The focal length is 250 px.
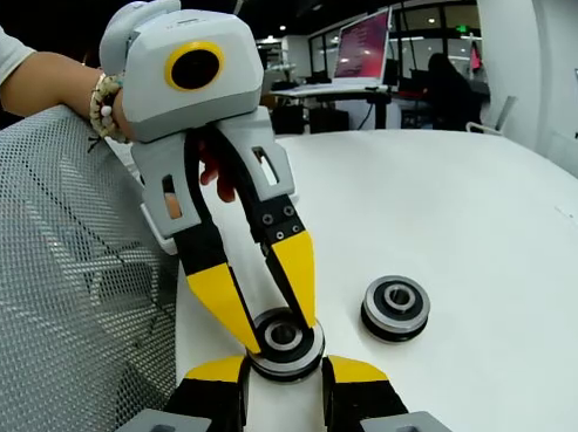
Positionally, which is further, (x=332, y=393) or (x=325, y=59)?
(x=325, y=59)

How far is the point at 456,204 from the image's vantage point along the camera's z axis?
10.21 inches

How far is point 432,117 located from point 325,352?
80.37 inches

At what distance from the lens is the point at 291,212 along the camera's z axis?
12.8 centimetres

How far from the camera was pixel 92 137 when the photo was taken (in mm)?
163

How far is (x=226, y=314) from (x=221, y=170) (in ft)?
0.323

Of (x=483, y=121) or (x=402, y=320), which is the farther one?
(x=483, y=121)

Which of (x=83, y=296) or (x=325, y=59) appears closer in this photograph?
(x=83, y=296)

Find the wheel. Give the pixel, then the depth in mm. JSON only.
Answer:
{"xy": [286, 341], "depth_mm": 116}

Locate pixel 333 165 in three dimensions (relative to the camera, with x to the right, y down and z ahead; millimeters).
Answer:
(69, -78, 375)

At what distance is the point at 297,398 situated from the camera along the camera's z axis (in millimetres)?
102

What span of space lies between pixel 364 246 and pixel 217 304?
5.52 inches

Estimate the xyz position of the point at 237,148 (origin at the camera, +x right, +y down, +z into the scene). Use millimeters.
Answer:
(-29, -39, 135)

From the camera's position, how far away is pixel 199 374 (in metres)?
0.077

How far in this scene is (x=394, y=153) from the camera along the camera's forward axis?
42.3 cm

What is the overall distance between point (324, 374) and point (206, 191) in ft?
0.930

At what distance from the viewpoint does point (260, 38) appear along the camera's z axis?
4.152 meters

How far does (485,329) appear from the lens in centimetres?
11.7
